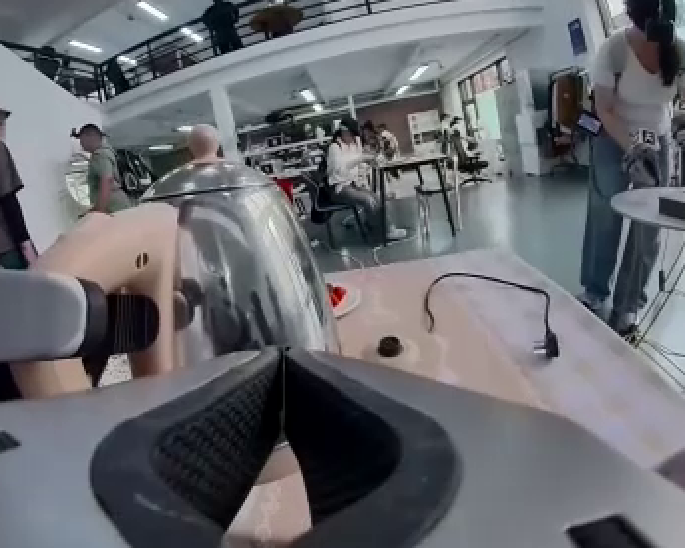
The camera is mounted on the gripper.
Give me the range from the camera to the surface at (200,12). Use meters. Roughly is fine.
about 3.31 m
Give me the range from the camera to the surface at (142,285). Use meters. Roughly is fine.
about 0.13 m
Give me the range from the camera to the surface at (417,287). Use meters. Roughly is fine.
about 0.68 m
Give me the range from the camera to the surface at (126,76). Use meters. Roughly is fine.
about 3.73 m
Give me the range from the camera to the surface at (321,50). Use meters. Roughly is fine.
about 3.45 m
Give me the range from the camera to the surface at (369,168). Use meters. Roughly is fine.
about 2.89 m
